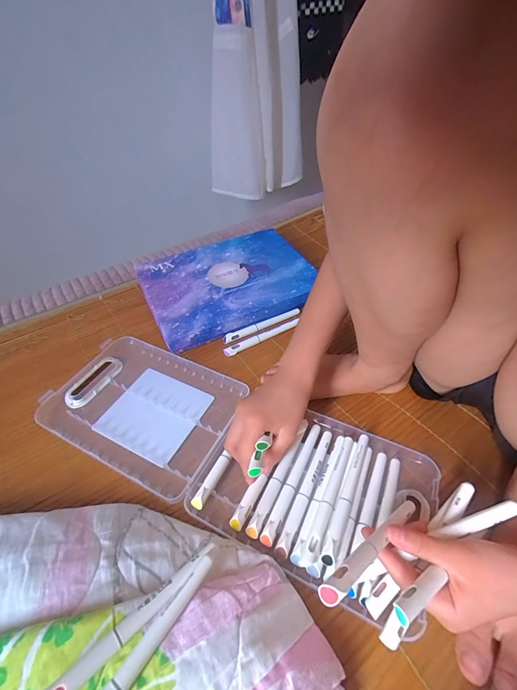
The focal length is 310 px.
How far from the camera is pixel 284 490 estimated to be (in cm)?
30.2

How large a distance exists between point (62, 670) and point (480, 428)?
1.408 ft

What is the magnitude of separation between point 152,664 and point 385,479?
0.773 ft

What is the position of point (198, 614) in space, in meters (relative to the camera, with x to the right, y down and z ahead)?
(-0.041, 0.181, 0.210)

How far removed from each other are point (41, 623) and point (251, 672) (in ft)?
0.453

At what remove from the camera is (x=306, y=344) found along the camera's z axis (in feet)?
1.025

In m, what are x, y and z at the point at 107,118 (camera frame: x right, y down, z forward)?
(-0.242, -0.362, 0.499)

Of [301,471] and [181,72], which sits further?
[181,72]

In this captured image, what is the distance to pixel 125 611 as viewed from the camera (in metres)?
0.209

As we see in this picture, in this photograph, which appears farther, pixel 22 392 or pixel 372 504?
pixel 22 392

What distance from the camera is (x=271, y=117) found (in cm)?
81.9

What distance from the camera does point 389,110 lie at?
0.100 m

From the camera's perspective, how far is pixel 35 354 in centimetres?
45.0

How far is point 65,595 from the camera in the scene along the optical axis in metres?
0.219

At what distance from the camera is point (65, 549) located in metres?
0.243

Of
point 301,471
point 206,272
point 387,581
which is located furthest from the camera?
point 206,272

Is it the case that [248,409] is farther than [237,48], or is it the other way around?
[237,48]

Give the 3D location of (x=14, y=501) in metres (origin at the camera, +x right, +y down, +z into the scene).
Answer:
(-0.246, 0.157, 0.314)

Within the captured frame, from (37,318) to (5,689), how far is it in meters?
0.444

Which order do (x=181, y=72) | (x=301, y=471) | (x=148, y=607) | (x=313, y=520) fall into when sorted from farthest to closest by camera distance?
(x=181, y=72) → (x=301, y=471) → (x=313, y=520) → (x=148, y=607)

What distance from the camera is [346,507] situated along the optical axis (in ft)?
0.927

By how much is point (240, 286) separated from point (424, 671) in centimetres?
45.3

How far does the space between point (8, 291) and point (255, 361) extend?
0.873 meters
